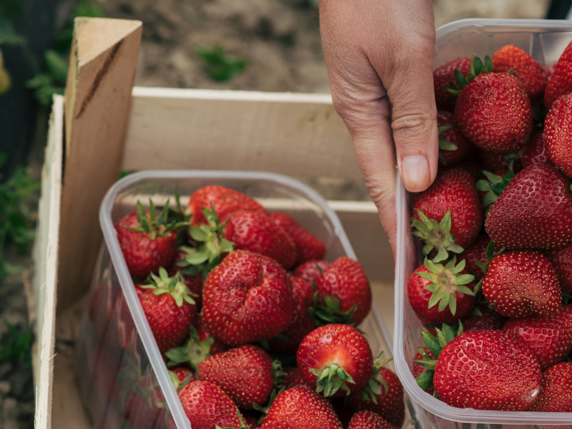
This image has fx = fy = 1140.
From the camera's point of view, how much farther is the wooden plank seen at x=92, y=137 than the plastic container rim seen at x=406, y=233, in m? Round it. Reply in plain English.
Subtracting the depth of the plastic container rim seen at x=406, y=233 from that of the wooden plank seen at x=92, y=137 gives 0.10 m.
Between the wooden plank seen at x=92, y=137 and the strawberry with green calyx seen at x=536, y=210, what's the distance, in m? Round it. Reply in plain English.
The vector from the wooden plank seen at x=92, y=137 to the strawberry with green calyx seen at x=536, y=210 has a length of 0.27 m.
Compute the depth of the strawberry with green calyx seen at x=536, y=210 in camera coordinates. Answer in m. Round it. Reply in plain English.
The strawberry with green calyx seen at x=536, y=210 has a depth from the camera of 0.50 m.
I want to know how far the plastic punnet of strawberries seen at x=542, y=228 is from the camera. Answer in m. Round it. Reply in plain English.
The picture puts the plastic punnet of strawberries seen at x=542, y=228 at a depth of 0.50 m.
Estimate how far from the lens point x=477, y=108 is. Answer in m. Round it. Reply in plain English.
In this image, the depth of point x=477, y=108 is roughly 0.52 m.
